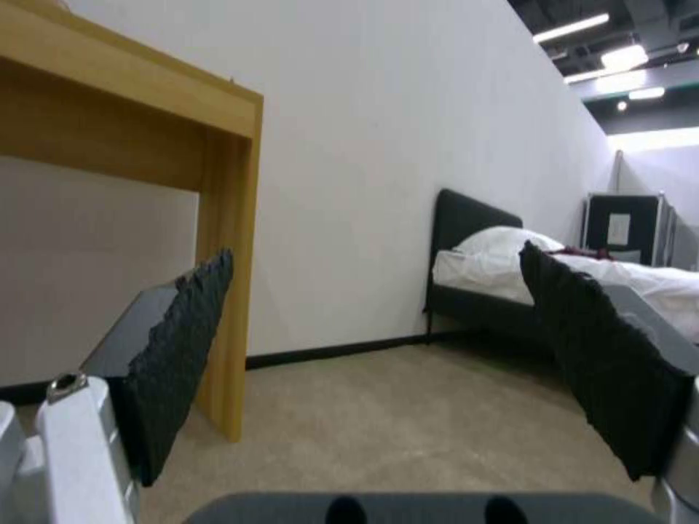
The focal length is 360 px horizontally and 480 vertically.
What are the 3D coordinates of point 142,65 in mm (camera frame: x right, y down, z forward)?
(-501, -358, 856)

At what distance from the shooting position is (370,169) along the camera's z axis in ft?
6.652

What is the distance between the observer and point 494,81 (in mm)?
2844

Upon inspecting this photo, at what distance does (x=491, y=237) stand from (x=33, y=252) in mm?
2381

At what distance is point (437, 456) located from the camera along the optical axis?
3.803 ft

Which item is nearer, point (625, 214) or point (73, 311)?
point (73, 311)

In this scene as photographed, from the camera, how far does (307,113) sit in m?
1.719

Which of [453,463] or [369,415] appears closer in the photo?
[453,463]

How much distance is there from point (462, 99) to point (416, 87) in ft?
1.777

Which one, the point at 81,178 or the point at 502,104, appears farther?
the point at 502,104

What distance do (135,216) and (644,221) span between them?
533.0 centimetres

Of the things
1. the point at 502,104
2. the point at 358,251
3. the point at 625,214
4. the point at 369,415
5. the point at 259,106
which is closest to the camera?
the point at 259,106

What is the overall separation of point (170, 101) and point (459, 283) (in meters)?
1.890

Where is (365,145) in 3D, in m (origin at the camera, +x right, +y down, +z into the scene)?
(0.086, -0.493, 1.984)

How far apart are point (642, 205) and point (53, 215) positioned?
5.586 m

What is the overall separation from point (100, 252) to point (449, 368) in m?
1.719

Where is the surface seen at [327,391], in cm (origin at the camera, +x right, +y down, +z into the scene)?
(-9.6, 41.1, 152.6)

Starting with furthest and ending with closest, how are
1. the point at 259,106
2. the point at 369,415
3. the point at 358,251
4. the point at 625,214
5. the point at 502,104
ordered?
the point at 625,214 → the point at 502,104 → the point at 358,251 → the point at 369,415 → the point at 259,106

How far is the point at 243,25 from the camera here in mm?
1480

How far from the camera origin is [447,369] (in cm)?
203.8

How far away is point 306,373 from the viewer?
1692 millimetres

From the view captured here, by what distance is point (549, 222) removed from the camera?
12.879ft

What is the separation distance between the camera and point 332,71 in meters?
1.792
